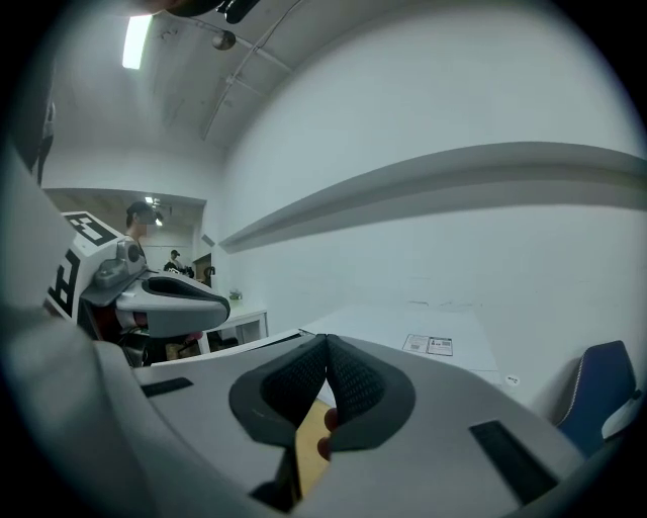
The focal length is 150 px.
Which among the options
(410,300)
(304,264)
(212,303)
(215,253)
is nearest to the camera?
(212,303)

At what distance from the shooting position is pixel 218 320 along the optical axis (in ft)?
0.404

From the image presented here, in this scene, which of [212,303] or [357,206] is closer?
[212,303]

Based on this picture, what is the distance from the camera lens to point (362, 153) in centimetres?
52.7

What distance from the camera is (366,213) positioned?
0.698m

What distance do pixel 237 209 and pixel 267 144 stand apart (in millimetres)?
669

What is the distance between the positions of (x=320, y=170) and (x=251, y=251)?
1.096 m

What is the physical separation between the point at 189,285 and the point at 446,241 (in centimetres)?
70.3

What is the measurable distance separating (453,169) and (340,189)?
1.571ft

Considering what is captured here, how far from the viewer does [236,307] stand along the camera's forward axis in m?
1.290

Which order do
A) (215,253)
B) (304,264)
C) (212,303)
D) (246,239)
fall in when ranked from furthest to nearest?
(215,253) → (246,239) → (304,264) → (212,303)

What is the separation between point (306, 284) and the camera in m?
0.941

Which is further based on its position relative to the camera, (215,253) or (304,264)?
(215,253)

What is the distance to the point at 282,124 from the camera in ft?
2.968

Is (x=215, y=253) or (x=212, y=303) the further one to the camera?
(x=215, y=253)

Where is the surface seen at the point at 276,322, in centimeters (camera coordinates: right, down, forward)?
(-39.6, 53.0, 116.4)

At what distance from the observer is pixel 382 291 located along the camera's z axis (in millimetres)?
645

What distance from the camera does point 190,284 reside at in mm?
126

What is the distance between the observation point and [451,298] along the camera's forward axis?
1.532 ft

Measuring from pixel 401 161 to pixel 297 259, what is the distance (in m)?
0.785

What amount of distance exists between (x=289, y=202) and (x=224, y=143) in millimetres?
2251

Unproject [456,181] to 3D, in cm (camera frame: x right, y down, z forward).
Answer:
(51.2, -29.6, 44.8)

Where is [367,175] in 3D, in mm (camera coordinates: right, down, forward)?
(165, -318, 540)
